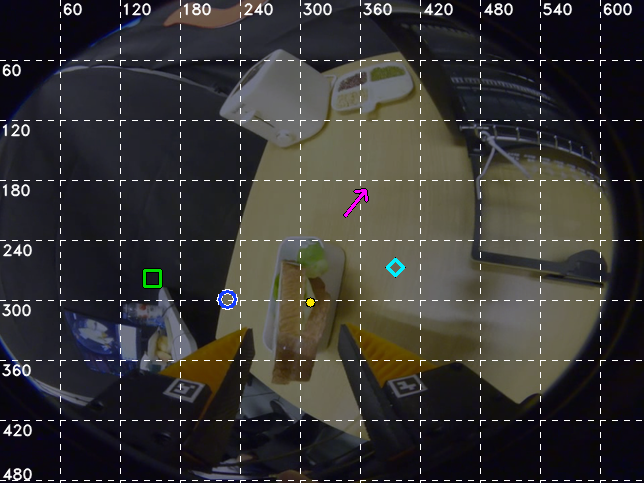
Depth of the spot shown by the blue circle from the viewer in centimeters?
39.5 cm.

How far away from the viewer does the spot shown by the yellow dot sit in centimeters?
That's 14.5 cm.

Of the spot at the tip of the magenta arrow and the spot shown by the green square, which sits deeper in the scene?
Probably the spot shown by the green square.

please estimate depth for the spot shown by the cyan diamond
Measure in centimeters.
It's about 21.1 cm away.

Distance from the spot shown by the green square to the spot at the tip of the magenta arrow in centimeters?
It's about 87.3 cm.

